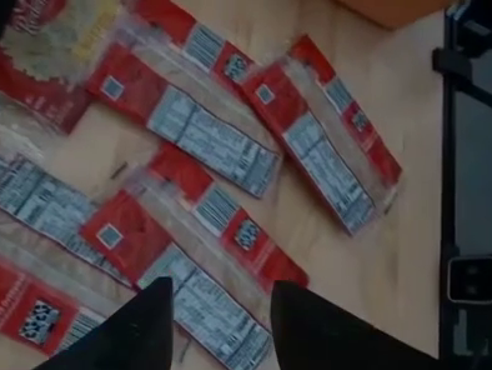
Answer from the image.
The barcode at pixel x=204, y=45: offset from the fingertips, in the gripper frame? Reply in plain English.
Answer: The TCP reaches the barcode at pixel x=204, y=45 after a tool-frame translation of 1 millimetre to the left, 83 millimetres up and 256 millimetres forward.
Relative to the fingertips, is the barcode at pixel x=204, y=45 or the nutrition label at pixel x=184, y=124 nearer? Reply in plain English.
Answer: Comparing the barcode at pixel x=204, y=45 with the nutrition label at pixel x=184, y=124, the fingertips are nearer to the nutrition label.
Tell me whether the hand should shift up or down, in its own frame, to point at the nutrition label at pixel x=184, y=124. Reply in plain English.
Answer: To aim directly at the nutrition label at pixel x=184, y=124, the end effector must shift, in its own frame, up.
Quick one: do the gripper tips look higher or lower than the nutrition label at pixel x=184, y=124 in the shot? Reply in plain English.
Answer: The gripper tips are lower in the shot.
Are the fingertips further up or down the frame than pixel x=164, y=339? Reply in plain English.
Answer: In the frame, the fingertips appear further up.
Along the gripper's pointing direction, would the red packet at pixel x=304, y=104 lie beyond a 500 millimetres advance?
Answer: nope
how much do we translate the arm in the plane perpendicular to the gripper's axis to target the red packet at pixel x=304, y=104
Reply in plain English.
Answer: The planar move that aligns the end effector with the red packet at pixel x=304, y=104 is 85 millimetres to the right and 38 millimetres up.
